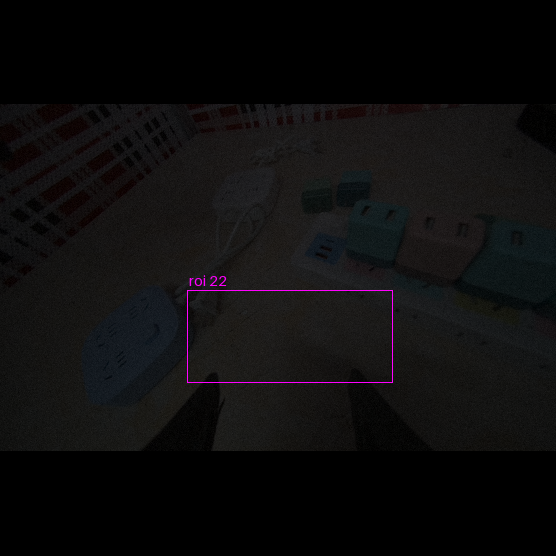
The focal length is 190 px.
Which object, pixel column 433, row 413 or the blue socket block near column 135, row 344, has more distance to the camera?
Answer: The blue socket block near column 135, row 344
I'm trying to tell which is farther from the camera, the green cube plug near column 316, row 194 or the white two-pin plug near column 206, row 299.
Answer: The green cube plug
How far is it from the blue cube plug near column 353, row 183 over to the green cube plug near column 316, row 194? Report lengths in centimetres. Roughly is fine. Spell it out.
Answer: Five centimetres
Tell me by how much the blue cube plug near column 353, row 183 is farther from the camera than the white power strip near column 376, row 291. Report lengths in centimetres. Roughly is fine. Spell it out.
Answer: Nine centimetres
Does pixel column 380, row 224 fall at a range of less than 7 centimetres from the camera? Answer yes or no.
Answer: No
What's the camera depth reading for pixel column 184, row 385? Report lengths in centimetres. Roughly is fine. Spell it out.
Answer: Nineteen centimetres
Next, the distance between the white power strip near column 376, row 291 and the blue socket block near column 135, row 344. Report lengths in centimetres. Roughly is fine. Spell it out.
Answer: Twenty-three centimetres
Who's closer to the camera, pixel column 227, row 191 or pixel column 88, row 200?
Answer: Pixel column 227, row 191
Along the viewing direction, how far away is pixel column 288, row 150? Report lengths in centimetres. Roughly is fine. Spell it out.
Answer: Forty centimetres
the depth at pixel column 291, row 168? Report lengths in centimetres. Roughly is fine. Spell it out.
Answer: Thirty-seven centimetres
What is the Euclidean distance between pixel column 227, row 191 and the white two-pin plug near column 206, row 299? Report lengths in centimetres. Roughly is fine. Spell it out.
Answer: Eighteen centimetres
